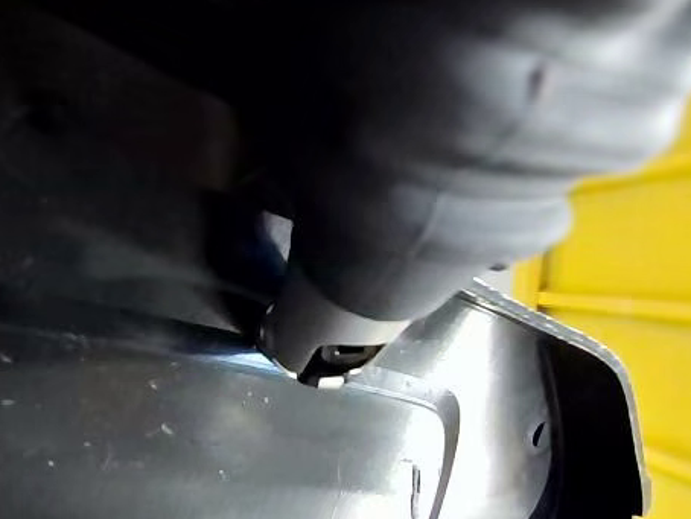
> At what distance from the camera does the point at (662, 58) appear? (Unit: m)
From the lens, the point at (662, 58) is about 0.108 m away.
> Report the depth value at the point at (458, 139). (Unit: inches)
From where the picture was taken, the point at (458, 139) is about 4.1 in away.
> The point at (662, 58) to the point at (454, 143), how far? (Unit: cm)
The 3D distance between the point at (662, 58) and the point at (454, 143) comes to 4.7 cm.
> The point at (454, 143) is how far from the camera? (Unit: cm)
The point at (454, 143) lies at roughly 10.6 cm from the camera.
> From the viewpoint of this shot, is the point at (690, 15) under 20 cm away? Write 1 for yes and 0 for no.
1
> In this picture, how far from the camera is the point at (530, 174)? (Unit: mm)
In camera coordinates, the point at (530, 174) has a depth of 114 mm.
